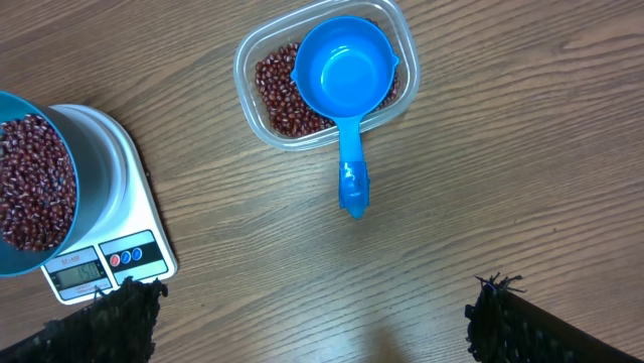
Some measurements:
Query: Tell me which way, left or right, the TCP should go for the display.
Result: Left.
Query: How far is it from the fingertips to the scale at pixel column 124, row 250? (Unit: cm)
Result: 35.9 cm.
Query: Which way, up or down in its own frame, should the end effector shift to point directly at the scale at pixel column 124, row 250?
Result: Down.
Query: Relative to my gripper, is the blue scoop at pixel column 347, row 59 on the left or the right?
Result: Right.
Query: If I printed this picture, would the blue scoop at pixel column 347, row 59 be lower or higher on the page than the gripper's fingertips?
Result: Higher.
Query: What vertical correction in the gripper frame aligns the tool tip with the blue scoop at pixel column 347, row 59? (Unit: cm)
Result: Up: 4.5 cm.
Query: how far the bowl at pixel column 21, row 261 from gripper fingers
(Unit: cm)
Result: 36.1 cm.
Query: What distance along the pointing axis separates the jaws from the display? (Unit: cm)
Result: 22.6 cm.
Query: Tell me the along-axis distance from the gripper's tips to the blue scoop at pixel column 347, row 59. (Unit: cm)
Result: 27.0 cm.
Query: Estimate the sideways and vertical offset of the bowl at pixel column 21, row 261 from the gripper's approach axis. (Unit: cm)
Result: Left: 28.7 cm, down: 12.9 cm.
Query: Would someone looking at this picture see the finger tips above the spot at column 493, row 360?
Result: Yes.
